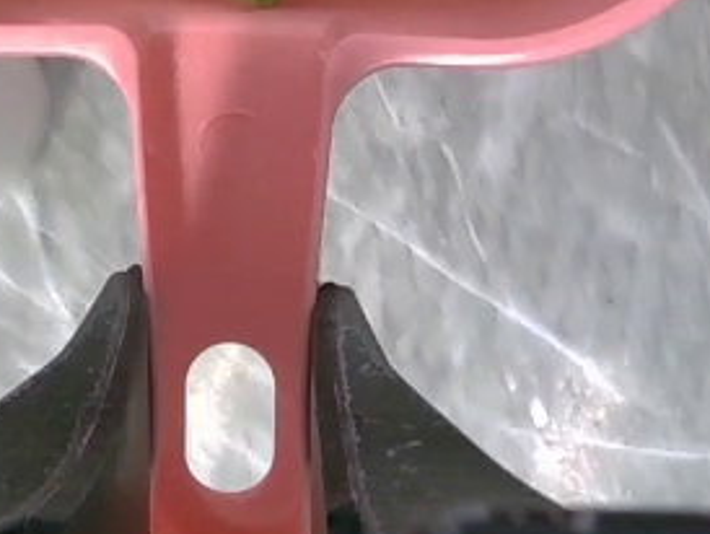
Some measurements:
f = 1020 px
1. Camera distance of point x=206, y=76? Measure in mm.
It's roughly 129 millimetres from the lens.
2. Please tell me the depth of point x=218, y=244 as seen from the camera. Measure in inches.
Somewhere near 5.4 inches.
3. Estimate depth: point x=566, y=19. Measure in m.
0.129 metres, roughly.
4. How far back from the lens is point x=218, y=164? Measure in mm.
Its depth is about 133 millimetres.
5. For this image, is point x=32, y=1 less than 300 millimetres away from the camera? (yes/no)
yes
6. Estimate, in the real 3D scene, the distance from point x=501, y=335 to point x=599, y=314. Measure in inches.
Close to 1.5 inches.
